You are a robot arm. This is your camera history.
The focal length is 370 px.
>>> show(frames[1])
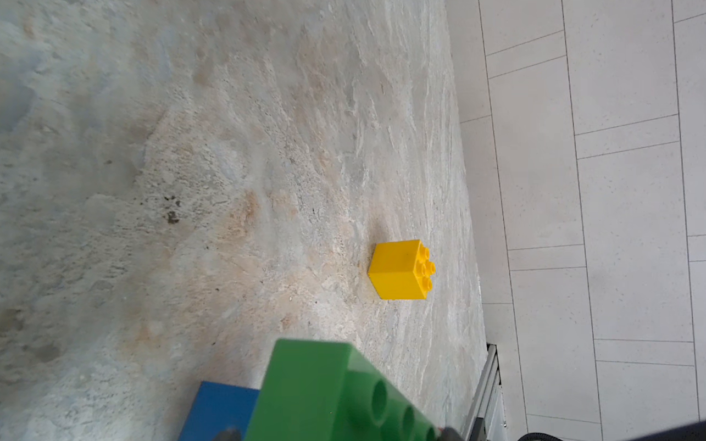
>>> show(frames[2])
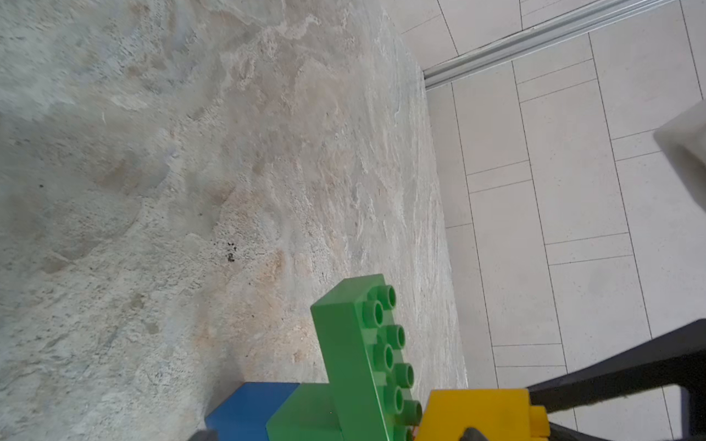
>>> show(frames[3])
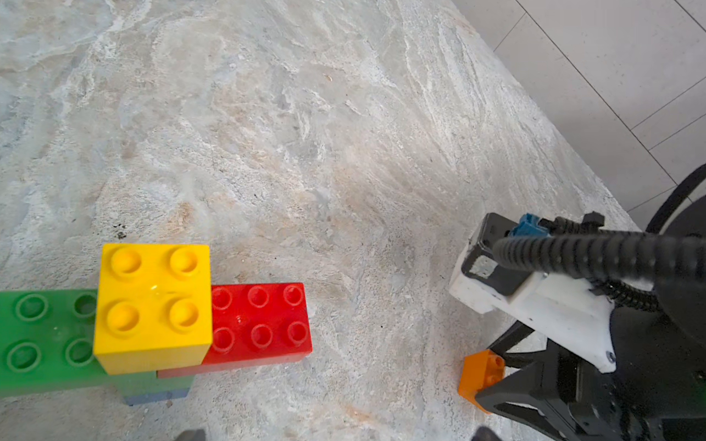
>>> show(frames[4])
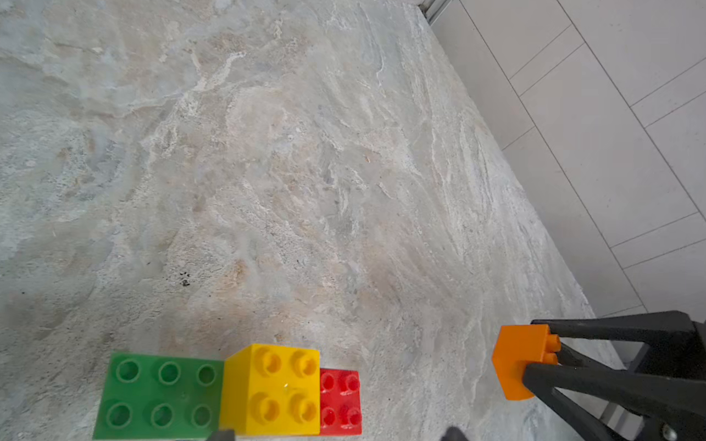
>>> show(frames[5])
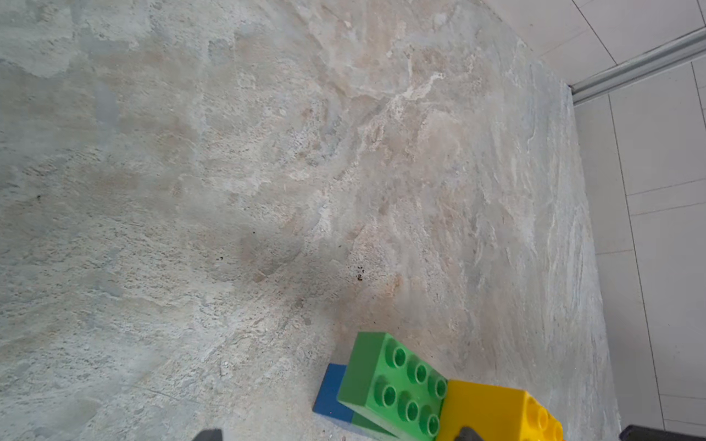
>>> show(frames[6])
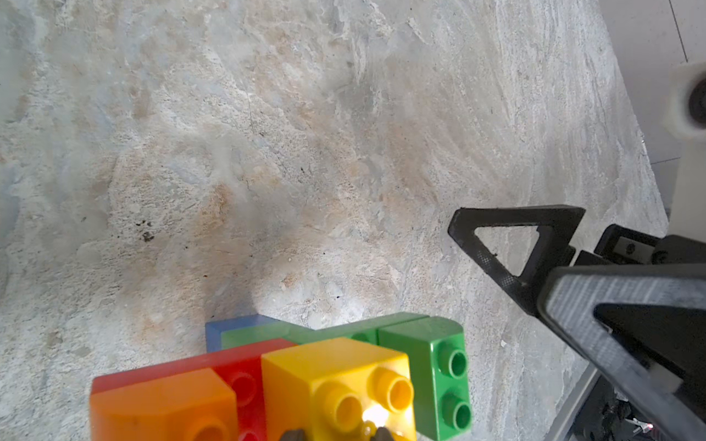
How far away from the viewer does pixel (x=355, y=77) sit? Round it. 27 cm
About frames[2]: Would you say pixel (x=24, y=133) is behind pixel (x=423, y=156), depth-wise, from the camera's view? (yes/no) no
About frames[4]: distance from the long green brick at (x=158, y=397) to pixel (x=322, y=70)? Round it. 41 cm
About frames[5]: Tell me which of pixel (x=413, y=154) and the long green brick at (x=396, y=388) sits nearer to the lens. the long green brick at (x=396, y=388)
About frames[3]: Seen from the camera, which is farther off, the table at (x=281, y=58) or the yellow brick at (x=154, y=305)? the table
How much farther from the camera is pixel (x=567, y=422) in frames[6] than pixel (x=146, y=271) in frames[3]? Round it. 26 cm
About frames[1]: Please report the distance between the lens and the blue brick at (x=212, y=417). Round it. 13 cm
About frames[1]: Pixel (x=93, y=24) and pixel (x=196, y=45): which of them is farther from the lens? pixel (x=196, y=45)
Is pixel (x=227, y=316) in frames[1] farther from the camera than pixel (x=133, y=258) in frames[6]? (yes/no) no
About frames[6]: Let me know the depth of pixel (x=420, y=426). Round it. 12 cm
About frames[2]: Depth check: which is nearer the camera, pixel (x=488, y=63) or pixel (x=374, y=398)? pixel (x=374, y=398)
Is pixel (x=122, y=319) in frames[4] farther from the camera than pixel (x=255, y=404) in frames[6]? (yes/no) yes
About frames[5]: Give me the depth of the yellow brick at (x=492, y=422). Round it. 16 cm
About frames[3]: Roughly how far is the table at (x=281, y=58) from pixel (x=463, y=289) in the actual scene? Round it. 28 cm
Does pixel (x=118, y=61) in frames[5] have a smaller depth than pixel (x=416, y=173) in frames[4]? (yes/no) yes
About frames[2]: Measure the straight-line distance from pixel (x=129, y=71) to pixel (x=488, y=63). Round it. 75 cm
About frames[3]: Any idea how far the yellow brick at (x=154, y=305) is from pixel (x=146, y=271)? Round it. 1 cm
